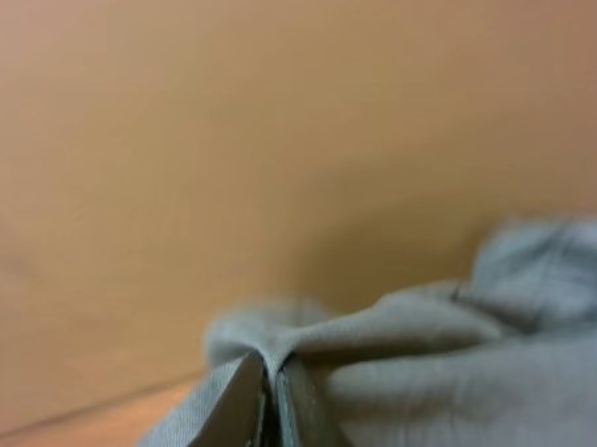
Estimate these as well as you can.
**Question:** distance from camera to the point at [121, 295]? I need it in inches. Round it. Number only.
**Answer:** 18

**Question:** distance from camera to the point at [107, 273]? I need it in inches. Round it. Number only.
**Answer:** 17

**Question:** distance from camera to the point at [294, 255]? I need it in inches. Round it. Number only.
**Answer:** 19

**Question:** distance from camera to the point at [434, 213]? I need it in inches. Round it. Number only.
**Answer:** 19

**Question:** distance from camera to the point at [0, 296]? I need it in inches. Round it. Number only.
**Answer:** 17

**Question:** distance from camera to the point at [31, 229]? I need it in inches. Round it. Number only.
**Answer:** 15

